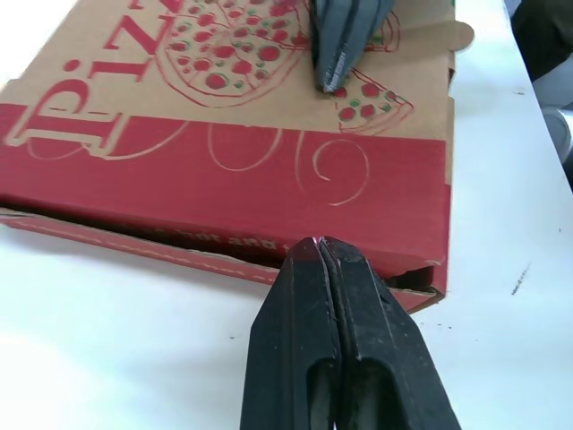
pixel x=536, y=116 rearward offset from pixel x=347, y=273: 5.9 inches
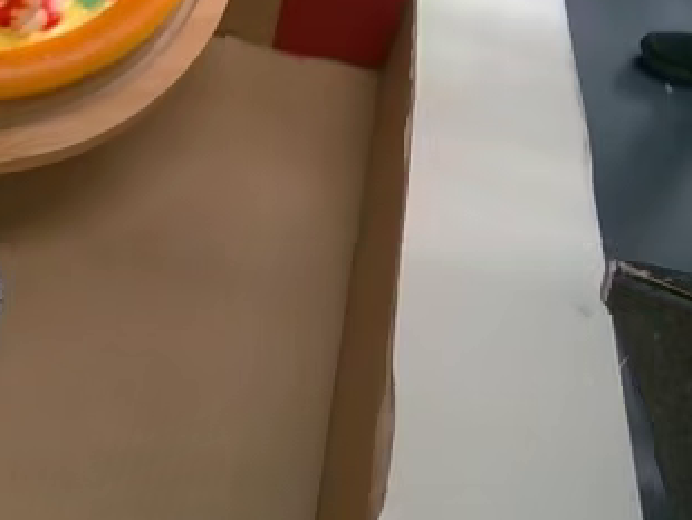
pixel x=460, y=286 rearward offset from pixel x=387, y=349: 2.5 inches
